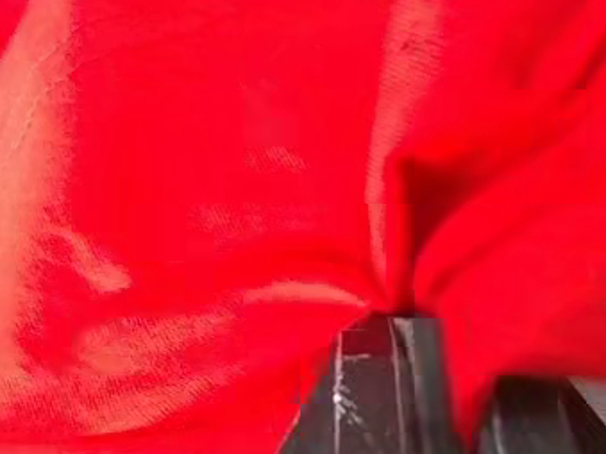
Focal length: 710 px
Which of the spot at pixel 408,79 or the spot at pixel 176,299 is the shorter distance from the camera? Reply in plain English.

The spot at pixel 408,79, I think.

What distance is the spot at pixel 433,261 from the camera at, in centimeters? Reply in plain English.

9.2 cm.

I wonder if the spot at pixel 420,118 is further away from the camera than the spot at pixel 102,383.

No.

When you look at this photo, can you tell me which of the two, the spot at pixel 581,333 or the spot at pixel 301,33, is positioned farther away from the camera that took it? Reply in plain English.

The spot at pixel 301,33 is the farther one.

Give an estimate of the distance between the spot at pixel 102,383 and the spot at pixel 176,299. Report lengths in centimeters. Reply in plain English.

I'd say 1.7 cm.

